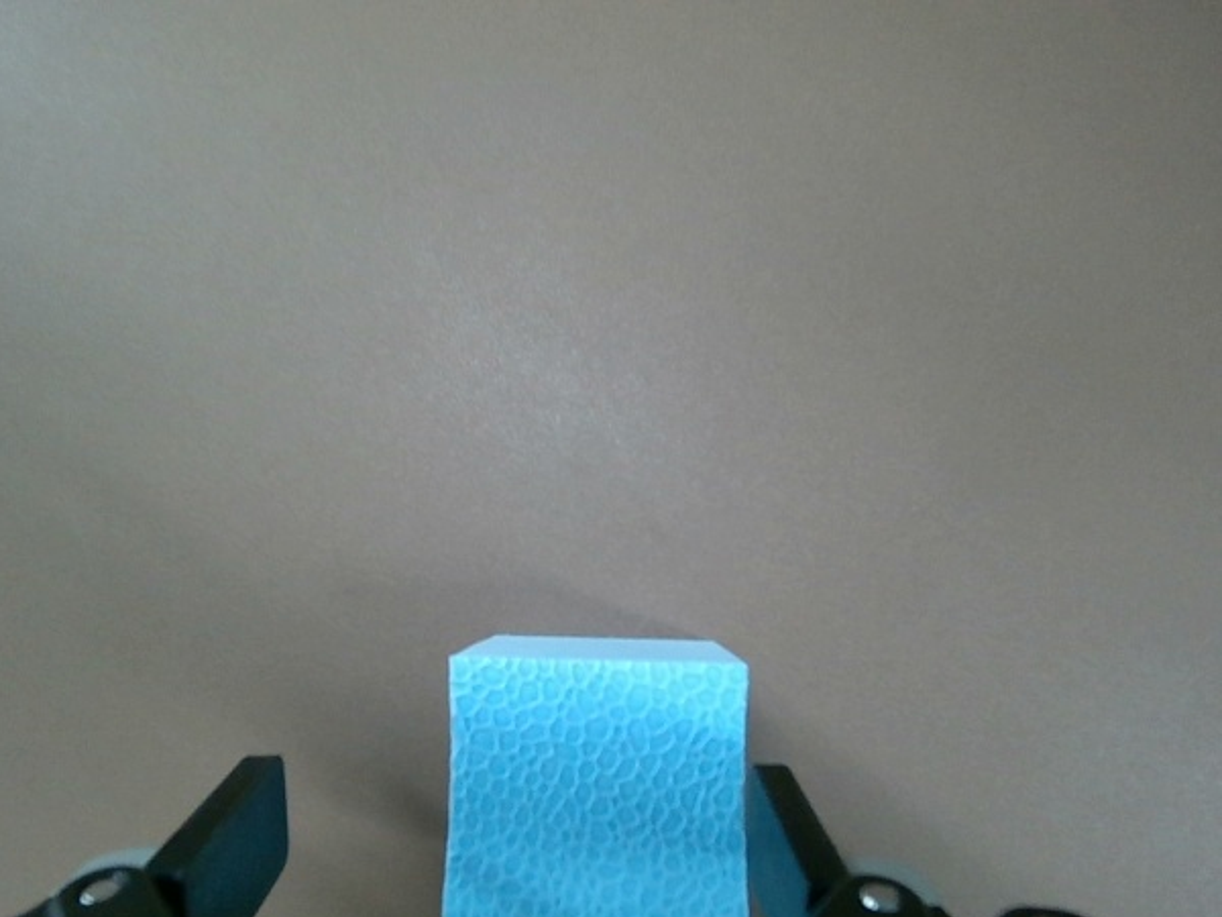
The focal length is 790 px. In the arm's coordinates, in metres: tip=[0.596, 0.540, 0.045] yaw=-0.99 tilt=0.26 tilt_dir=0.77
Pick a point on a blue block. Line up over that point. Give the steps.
Blue block: at (599, 805)
Spot straight below the gripper: (523, 779)
Error right in the picture ≈ 0.016 m
Error up in the picture ≈ -0.003 m
Picture right, in the arm's axes = (cos(yaw), sin(yaw)) = (cos(-0.99), sin(-0.99)) = (0.549, -0.836)
Picture up, in the arm's axes = (-sin(yaw), cos(yaw)) = (0.836, 0.549)
Move = error right × picture right + error up × picture up = 0.016 × (0.549, -0.836) + (-0.003) × (0.836, 0.549) = (0.006, -0.015) m
New position = tip + move = (0.596, 0.540) + (0.006, -0.015) = (0.602, 0.525) m
Distance to move = √(0.006² + (-0.015)²) = 0.016 m
Lined up before moving (within 0.02 m)? 0.016 < 0.02, so yes
